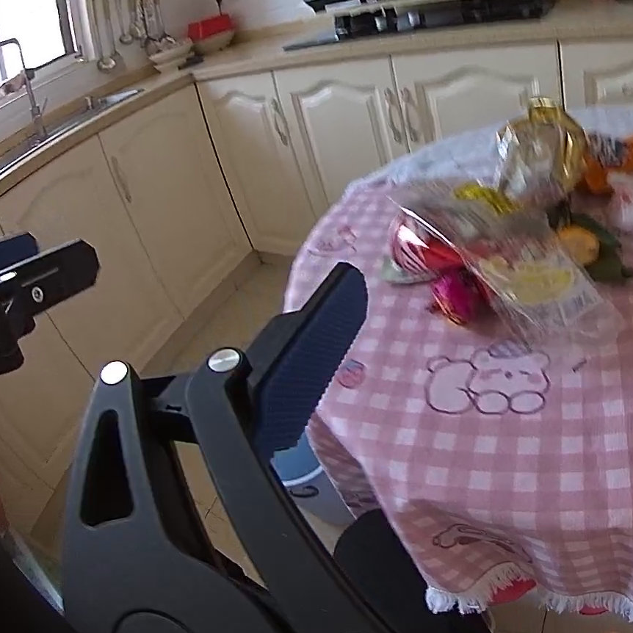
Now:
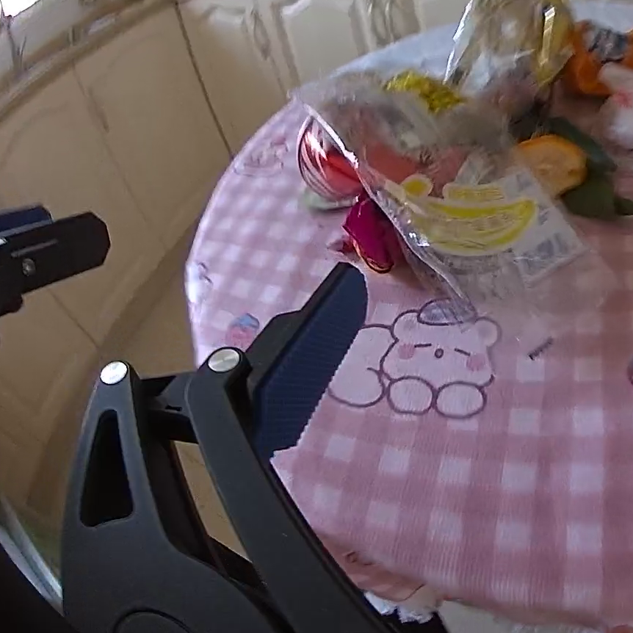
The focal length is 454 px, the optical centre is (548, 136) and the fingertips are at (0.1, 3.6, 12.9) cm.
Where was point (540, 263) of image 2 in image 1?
[574, 312]
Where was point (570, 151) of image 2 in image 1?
[589, 237]
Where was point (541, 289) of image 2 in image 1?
[575, 329]
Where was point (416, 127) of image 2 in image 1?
[489, 224]
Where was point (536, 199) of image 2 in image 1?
[571, 269]
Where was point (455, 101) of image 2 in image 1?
[510, 205]
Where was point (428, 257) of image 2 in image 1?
[506, 309]
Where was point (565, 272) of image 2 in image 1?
[591, 317]
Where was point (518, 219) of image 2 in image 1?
[561, 282]
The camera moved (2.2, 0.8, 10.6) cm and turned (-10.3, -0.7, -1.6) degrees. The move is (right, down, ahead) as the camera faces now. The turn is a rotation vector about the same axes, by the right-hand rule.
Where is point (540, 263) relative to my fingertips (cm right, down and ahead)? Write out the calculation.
Match in image 1: (574, 312)
Lens distortion: too large to triangulate
Depth ≈ 19.0 cm
Right of the camera ≈ -0.4 cm
Down from the camera ≈ 5.5 cm
Offset = (right, down, depth) − fingertips = (-0.4, 5.5, 19.0) − (0.1, 3.6, 12.9) = (-0.5, 1.9, 6.1) cm
Would the fingertips close on that exact spot? no
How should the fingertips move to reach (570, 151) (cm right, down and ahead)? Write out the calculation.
Match in image 1: (589, 237)
Lens distortion: small
With the camera's turn undone = (589, 237) rotated by (10.3, 0.7, 1.6) degrees = (592, 155)
Disparity in x = 592 − 570 = 22 px
Pixels from centre = 592 − 548 = 44 px
Depth = (focal length × move right − pixels from centre × move ahead) / disparity = (454 × 2.2 − 44 × 10.6) / 22 = (998.8 − 466.4) / 22 = 532.4 / 22 = 24.2 cm
Right of the camera = (x − centre x) × depth / focal length = (570 − 548) × 24.2 / 454 = 1.2 cm
Down from the camera = (y − centre y) × depth / focal length = (151 − 136) × 24.2 / 454 = 0.8 cm
Offset = (right, down, depth) − fingertips = (1.2, 0.8, 24.2) − (0.1, 3.6, 12.9) = (1.1, -2.8, 11.3) cm
Would the fingertips close on that exact spot? no
